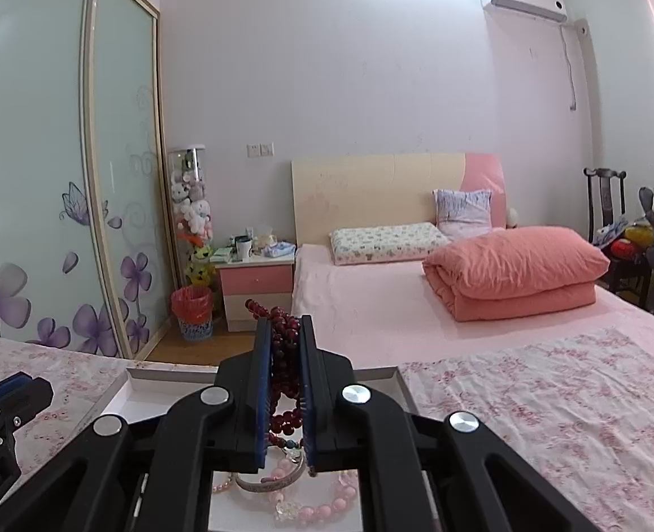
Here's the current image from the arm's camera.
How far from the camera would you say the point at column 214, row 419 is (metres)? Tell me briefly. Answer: Close to 0.07 meters.
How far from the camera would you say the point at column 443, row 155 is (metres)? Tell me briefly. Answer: Close to 2.16 meters.
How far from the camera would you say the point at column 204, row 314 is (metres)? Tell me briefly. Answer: Close to 1.96 meters.
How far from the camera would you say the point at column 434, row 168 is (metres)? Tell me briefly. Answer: Close to 2.17 meters.
